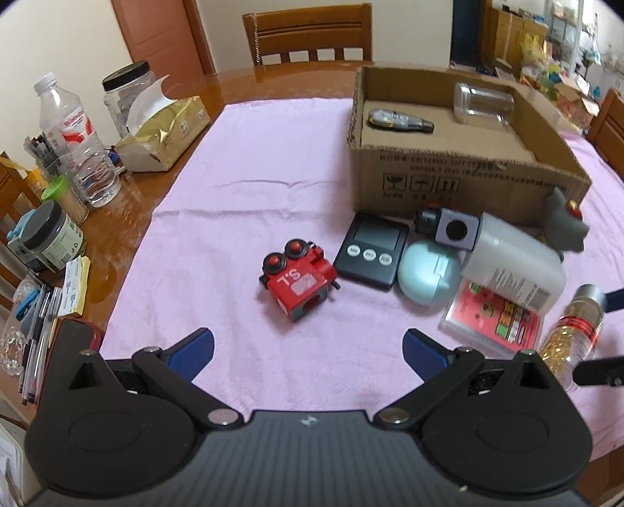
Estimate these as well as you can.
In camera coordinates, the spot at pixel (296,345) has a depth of 21.1 cm.
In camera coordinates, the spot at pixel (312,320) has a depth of 22.0 cm.
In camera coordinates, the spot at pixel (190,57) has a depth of 158.5 cm.
